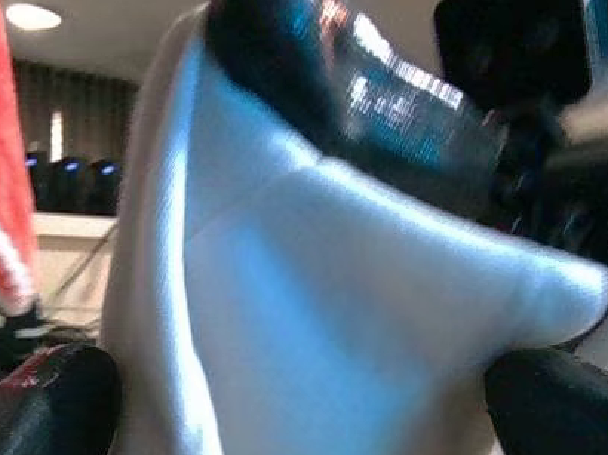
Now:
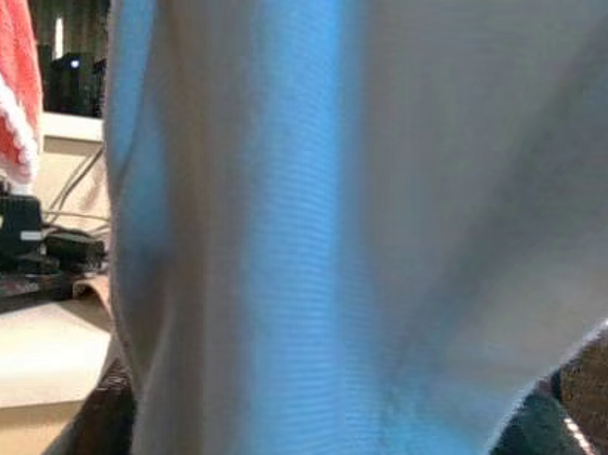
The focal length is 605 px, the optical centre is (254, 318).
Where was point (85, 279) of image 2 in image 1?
hidden
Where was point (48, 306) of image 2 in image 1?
hidden
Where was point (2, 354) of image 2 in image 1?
out of view
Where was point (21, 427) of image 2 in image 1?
out of view
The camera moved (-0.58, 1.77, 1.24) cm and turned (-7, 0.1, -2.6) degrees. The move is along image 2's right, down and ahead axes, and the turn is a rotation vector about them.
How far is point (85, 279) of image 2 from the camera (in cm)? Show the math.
Same point in image 1: hidden, so can't triangulate
Depth by eye: about 77.4 cm
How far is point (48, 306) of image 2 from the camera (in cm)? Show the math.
Same point in image 1: hidden, so can't triangulate
Depth by eye: about 74.4 cm
